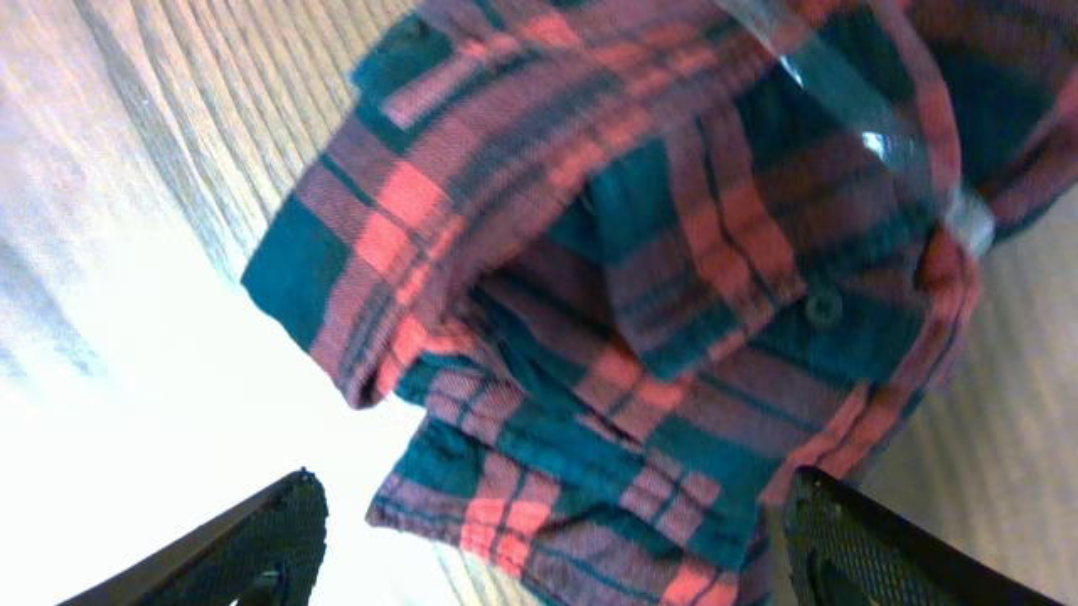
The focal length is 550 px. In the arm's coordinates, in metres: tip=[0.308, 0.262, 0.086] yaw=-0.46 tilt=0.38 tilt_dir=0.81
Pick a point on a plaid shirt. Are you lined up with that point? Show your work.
Plaid shirt: at (597, 249)
Where the gripper would land: (511, 391)
Offset right in the image ≈ 0.021 m
Offset up in the image ≈ 0.044 m
Image right, in the arm's axes = (cos(yaw), sin(yaw)) = (cos(-0.46), sin(-0.46)) = (0.896, -0.444)
Image up, in the arm's axes = (-sin(yaw), cos(yaw)) = (0.444, 0.896)
Move = offset right * image right + offset up * image up = 0.021 * (0.896, -0.444) + 0.044 * (0.444, 0.896) = (0.038, 0.030) m
Goal = tip + move = (0.308, 0.262) + (0.038, 0.030) = (0.346, 0.292) m
Distance to move = sqrt(0.038^2 + 0.030^2) = 0.048 m
Lined up (within 0.02 m)? 0.048 >= 0.02, so no
